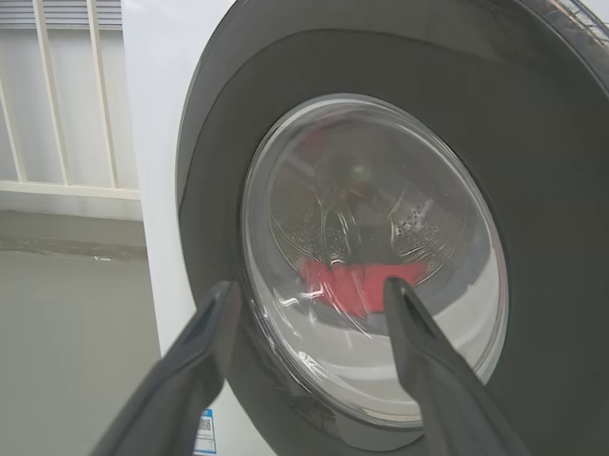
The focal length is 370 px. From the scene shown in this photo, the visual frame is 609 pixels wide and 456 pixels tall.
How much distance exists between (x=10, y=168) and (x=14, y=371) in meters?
0.98

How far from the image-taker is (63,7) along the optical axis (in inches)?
49.23

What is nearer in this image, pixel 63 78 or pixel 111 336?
pixel 111 336

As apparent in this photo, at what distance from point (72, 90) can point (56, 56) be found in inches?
4.53

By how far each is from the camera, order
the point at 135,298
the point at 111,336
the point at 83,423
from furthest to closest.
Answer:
the point at 135,298
the point at 111,336
the point at 83,423

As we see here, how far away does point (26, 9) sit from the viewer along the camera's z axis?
1.26 m

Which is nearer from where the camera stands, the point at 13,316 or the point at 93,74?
the point at 13,316

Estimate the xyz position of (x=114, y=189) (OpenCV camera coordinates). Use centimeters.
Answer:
(-73.8, -14.6, 148.1)

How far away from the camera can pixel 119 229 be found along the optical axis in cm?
157.3

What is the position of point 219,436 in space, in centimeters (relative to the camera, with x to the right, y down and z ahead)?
(-14.4, 35.5, 61.0)

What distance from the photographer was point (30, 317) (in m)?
1.07

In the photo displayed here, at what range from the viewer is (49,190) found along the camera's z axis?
4.948 ft

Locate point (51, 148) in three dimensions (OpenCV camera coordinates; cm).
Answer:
(-96.3, -30.3, 145.7)

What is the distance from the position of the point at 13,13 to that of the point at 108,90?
373 millimetres

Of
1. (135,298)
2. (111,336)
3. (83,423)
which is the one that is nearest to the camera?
(83,423)

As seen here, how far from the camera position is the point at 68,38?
4.268 feet

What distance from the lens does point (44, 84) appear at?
1.36m

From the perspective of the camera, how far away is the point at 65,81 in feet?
4.46

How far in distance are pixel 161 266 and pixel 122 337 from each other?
0.61 meters

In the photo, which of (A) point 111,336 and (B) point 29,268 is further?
(B) point 29,268

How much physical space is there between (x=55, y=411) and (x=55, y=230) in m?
1.00

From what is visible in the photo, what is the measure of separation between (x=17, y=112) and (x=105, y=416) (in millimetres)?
1257

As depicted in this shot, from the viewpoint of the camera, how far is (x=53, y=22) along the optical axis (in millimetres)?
1270
